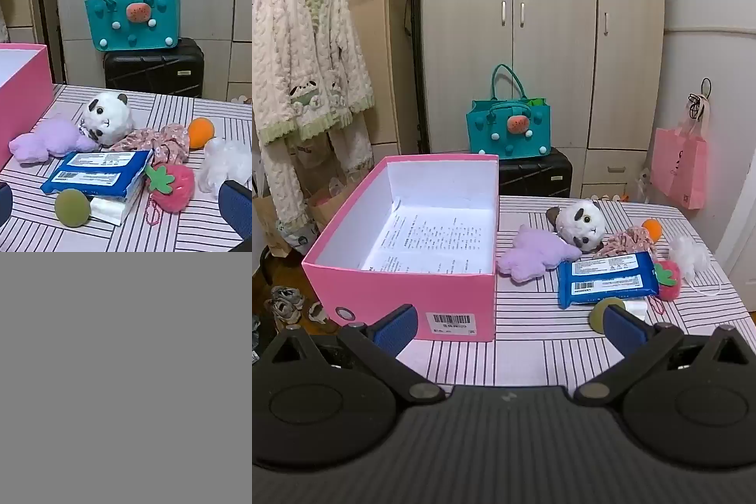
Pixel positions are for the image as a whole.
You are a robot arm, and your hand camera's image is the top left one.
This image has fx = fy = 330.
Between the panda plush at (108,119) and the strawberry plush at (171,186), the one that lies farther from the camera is the panda plush.
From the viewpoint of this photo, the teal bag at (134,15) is 40 in away.
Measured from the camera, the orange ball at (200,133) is 18 in away.
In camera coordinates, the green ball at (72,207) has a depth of 14 in.
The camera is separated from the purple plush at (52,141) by 18 in.
